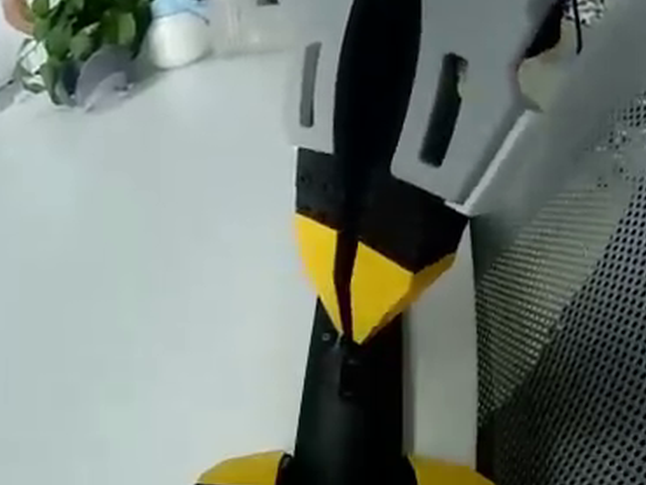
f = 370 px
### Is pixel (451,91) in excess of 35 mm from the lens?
yes

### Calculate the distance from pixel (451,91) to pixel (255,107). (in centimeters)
31.8 cm

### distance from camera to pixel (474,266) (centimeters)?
20.3 cm

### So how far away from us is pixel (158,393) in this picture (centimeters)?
14.9 cm

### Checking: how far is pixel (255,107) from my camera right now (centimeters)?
36.2 cm

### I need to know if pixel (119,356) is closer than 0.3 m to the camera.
yes

